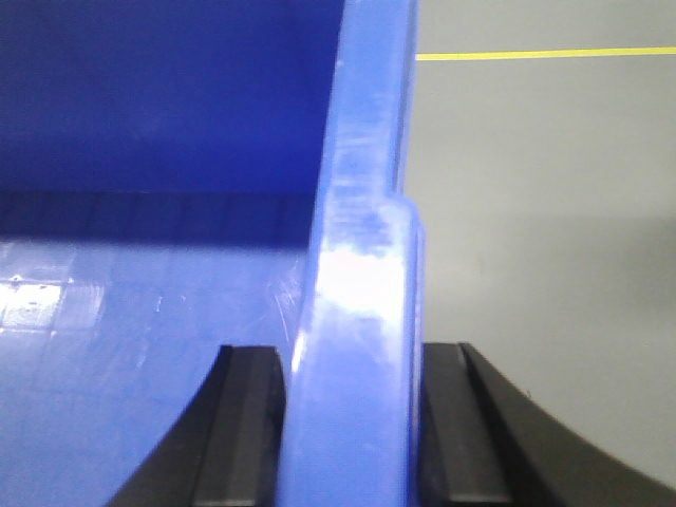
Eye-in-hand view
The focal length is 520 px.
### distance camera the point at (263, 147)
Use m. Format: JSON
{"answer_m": 0.241}

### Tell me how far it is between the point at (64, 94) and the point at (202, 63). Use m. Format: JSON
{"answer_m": 0.075}

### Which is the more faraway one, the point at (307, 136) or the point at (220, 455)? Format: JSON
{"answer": "point at (307, 136)"}

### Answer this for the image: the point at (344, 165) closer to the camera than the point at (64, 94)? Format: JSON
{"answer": true}

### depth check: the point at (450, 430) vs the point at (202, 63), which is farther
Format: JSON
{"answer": "point at (202, 63)"}

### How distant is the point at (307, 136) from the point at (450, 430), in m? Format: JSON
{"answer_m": 0.176}

